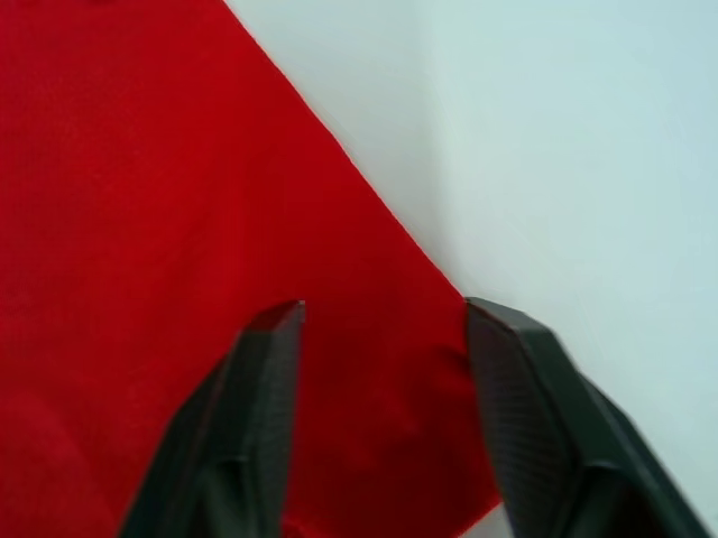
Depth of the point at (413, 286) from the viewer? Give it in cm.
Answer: The point at (413, 286) sits about 9.9 cm away.
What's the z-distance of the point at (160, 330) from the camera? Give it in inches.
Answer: I'd estimate 3.9 in.
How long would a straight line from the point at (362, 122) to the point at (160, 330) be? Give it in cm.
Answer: roughly 7.2 cm
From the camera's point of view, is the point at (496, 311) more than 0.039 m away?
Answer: yes
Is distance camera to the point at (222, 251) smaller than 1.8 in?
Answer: no
